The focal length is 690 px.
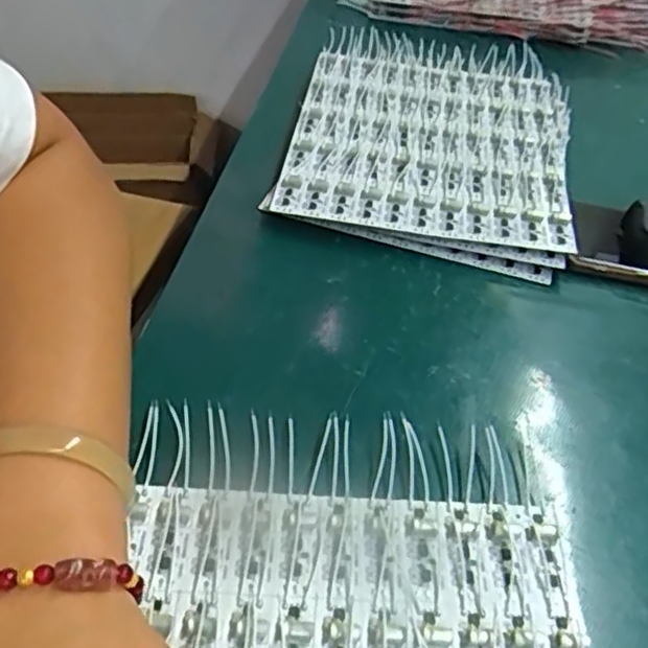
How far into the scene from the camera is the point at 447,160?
19.81 inches

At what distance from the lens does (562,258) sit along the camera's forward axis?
0.441 m

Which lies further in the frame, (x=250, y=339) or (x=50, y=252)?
(x=250, y=339)

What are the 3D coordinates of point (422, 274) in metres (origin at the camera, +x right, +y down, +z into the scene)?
(0.063, -0.032, 0.439)

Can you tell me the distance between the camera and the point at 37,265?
0.941ft

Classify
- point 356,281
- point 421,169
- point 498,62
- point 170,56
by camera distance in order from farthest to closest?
point 170,56 → point 498,62 → point 421,169 → point 356,281

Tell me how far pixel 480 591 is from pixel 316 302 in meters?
0.188

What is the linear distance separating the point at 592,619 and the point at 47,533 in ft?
0.714

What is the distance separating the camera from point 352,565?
11.51 inches

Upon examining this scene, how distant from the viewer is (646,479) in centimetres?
34.1

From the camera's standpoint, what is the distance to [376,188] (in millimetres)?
476

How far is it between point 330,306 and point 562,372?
137 mm

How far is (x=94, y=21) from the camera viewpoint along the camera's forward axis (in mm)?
1525

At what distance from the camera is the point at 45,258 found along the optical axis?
0.290 m

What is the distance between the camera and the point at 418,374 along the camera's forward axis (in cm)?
37.7

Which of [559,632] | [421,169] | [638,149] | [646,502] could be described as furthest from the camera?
[638,149]

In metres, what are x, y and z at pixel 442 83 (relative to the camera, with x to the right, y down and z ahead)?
(0.100, -0.203, 0.582)

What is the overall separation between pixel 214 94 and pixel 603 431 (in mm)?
1435

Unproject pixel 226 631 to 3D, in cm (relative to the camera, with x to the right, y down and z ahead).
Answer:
(-3.8, 11.9, 26.7)

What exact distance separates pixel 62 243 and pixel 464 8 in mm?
587

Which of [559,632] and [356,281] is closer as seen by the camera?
[559,632]

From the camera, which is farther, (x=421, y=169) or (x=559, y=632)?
(x=421, y=169)

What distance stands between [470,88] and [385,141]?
110mm
